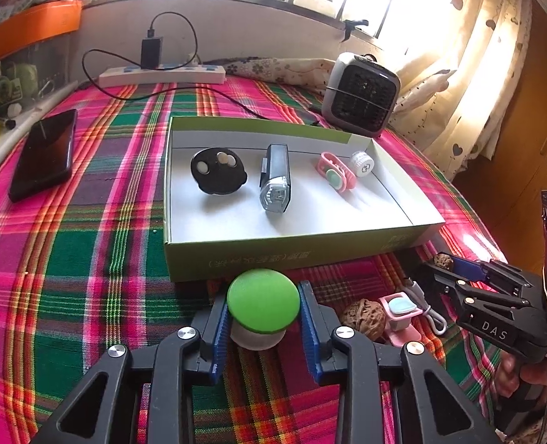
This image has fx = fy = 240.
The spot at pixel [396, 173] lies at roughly 24 cm from the camera.
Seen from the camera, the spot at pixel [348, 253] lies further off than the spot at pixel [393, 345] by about 5 cm.
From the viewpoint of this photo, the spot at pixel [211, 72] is 37 cm away.
